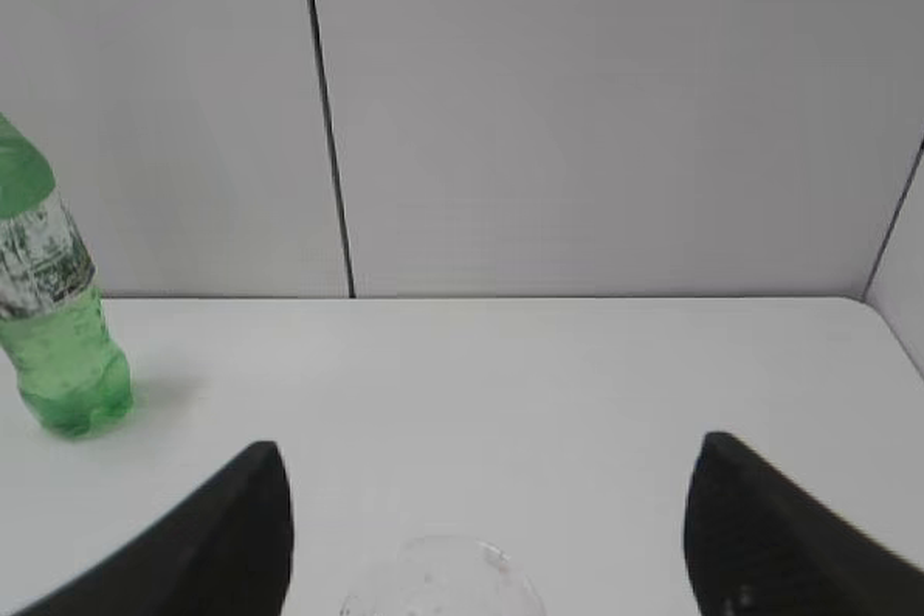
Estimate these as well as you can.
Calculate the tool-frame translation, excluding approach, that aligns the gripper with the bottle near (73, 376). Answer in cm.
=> Left: 23.0 cm, then down: 12.1 cm.
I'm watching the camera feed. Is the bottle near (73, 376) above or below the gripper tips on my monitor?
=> Above.
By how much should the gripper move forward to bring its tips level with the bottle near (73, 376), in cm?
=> 29.1 cm.
